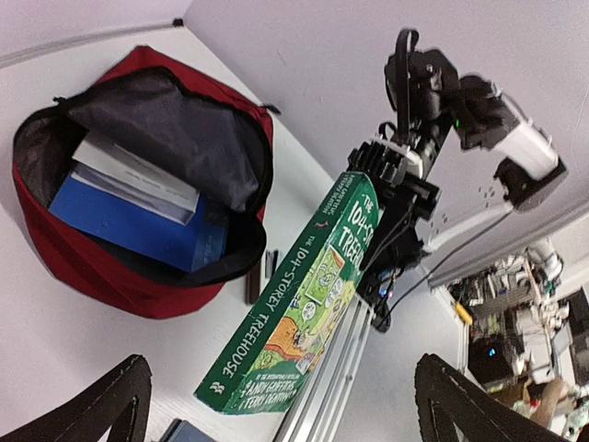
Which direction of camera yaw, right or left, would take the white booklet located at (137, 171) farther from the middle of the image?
Right.
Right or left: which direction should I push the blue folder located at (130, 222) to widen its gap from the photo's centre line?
Left.
